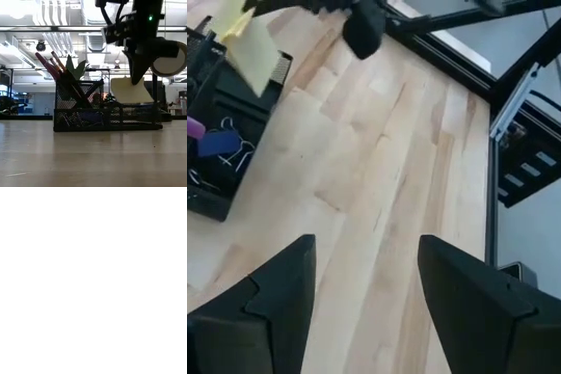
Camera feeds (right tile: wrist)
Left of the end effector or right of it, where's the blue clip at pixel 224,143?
left
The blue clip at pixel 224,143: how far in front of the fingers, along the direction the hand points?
0.215 meters
